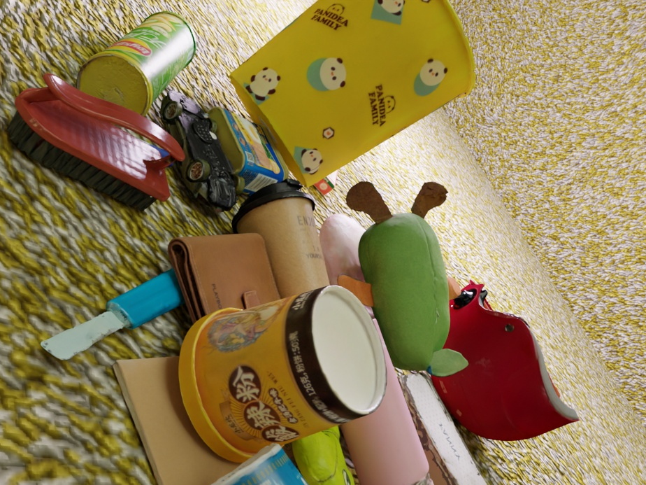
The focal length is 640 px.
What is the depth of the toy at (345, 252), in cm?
83.3
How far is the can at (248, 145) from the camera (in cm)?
76.9
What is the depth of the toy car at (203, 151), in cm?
70.2
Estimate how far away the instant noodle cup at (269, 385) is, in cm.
47.3
